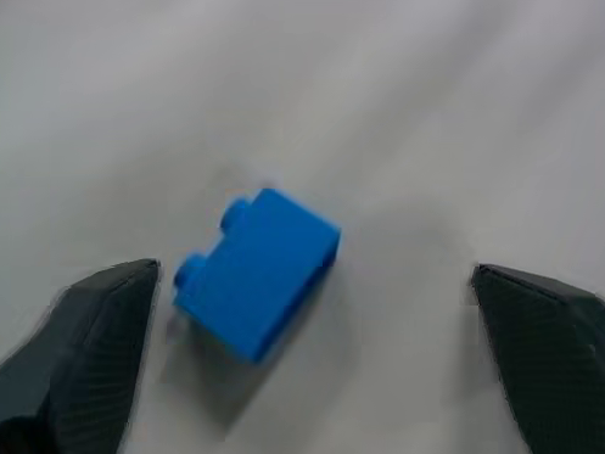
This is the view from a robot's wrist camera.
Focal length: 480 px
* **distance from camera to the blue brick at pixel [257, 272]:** 0.093 m
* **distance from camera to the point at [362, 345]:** 0.104 m
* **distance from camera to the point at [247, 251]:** 0.095 m
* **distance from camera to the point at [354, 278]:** 0.110 m
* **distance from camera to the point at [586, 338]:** 0.068 m
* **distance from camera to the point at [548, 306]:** 0.077 m
